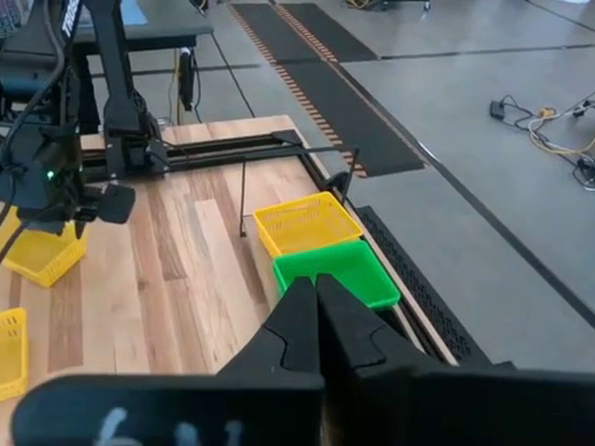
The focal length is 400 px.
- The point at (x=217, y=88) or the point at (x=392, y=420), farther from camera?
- The point at (x=217, y=88)
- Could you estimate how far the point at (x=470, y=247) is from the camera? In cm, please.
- Around 206.7 cm
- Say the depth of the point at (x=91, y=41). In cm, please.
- Around 100.4 cm
